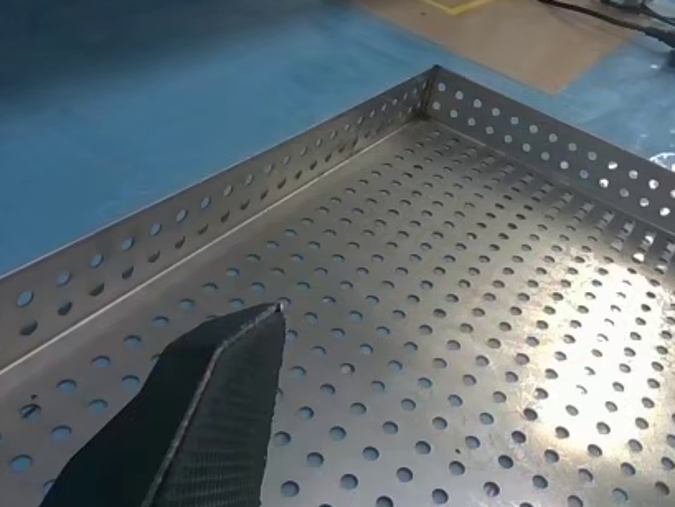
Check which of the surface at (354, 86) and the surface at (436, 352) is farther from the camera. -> the surface at (354, 86)
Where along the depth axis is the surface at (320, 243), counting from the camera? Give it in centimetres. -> 33.5 cm
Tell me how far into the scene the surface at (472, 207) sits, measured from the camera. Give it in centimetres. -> 39.4 cm
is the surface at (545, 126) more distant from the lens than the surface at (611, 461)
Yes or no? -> yes
